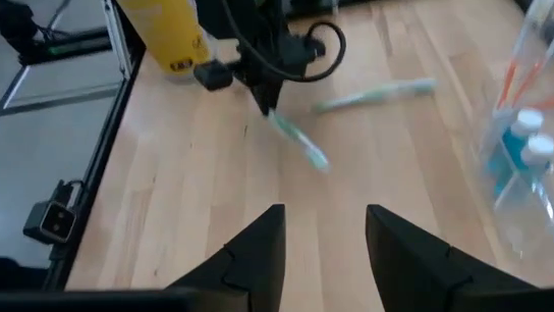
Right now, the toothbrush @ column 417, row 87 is 45 cm from the gripper tips.
